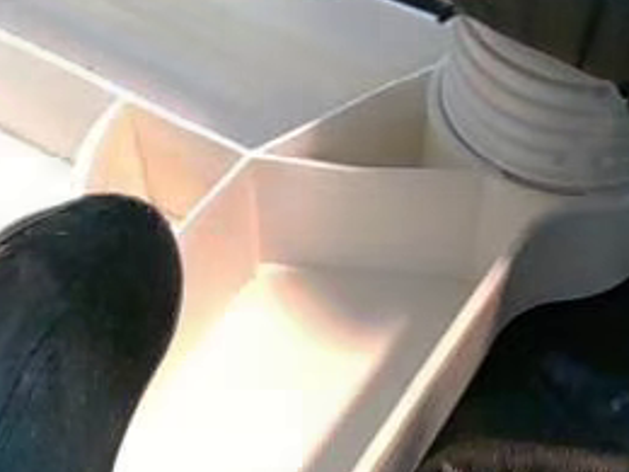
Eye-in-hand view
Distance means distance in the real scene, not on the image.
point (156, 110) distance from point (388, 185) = 4.5 cm
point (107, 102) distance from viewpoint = 18.8 cm
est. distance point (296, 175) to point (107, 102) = 4.2 cm
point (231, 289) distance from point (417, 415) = 4.5 cm
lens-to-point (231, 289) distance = 18.0 cm
